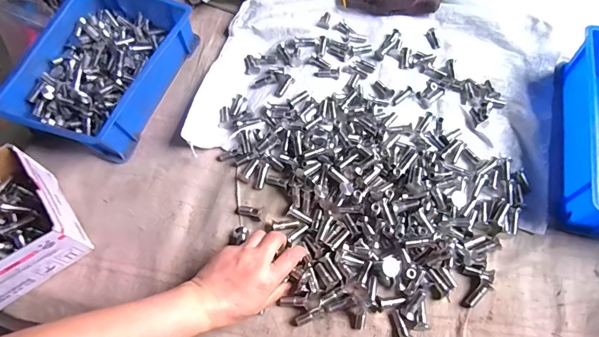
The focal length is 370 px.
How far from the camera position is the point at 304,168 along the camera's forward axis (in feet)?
1.645

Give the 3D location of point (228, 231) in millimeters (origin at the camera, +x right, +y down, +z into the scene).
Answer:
(-92, 82, 495)

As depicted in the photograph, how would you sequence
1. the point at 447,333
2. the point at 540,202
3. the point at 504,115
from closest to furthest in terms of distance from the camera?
the point at 447,333, the point at 540,202, the point at 504,115

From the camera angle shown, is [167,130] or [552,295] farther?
[167,130]

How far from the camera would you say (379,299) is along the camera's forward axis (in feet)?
1.421

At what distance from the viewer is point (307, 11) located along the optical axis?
0.659 meters

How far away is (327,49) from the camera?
61.4cm

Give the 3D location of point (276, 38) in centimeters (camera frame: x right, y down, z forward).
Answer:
(-3.9, -22.9, 64.6)

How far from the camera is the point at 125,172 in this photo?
1.780 feet

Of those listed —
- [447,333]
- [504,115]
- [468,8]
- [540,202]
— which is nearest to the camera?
[447,333]

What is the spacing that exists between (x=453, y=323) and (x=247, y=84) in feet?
1.507

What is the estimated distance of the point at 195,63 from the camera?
62.9 cm

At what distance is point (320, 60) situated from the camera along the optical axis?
0.595 meters

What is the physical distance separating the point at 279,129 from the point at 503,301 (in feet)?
1.202

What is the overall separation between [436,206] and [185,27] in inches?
17.81

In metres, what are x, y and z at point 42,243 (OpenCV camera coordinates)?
(-0.278, 0.082, 0.427)

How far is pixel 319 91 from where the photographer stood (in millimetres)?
574

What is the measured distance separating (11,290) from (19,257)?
6.1cm

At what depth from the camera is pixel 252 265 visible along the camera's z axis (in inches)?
15.88

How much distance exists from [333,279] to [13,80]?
0.511 meters

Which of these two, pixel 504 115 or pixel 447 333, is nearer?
pixel 447 333

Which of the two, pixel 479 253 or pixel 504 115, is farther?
pixel 504 115

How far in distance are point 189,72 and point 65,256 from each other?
321mm
